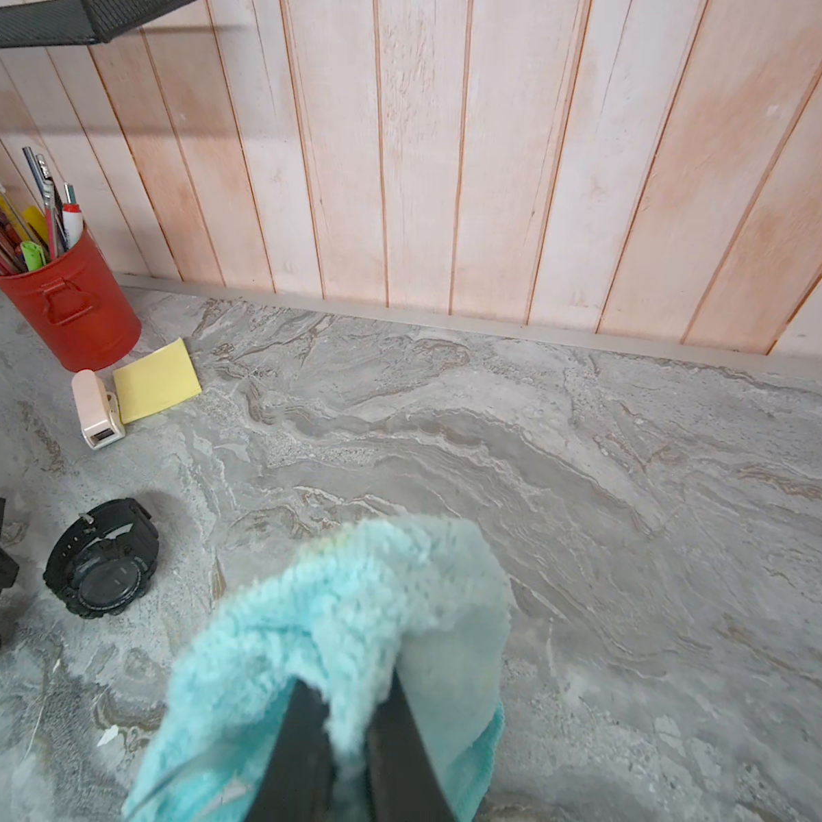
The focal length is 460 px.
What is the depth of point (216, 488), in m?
0.38
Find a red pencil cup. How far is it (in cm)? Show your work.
Pixel: (68, 298)
Opposite edges: (46, 266), (104, 367)
Apparent size = sqrt((104 - 46)^2 + (367 - 266)^2) = 116 px
True size: about 11.0 cm
Distance from the camera = focal length * true size / apparent size = 460 * 11.0 / 116 = 43.6 cm
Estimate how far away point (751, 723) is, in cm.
24.0
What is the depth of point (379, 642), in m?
0.07
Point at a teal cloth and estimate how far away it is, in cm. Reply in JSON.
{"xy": [318, 623], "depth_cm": 7.8}
